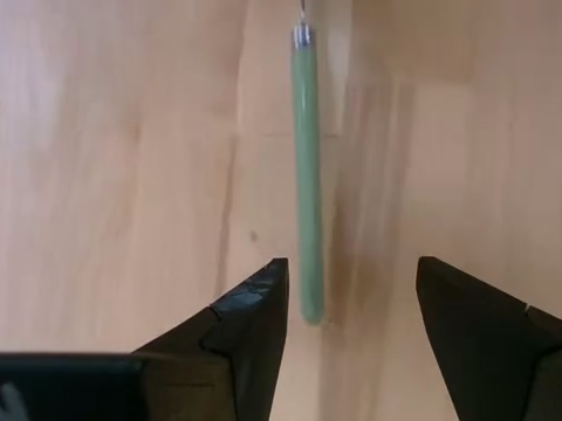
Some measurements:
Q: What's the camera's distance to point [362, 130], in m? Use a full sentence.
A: Point [362, 130] is at a depth of 0.146 meters.
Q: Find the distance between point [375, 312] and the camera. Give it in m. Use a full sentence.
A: Point [375, 312] is at a depth of 0.137 meters.
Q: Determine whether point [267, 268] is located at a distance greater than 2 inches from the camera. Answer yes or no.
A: yes
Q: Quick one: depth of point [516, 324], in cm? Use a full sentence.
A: From the lens, point [516, 324] is about 6.2 centimeters away.
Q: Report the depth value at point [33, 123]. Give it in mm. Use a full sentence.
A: In camera coordinates, point [33, 123] has a depth of 206 millimeters.
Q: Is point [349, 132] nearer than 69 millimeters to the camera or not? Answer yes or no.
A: no
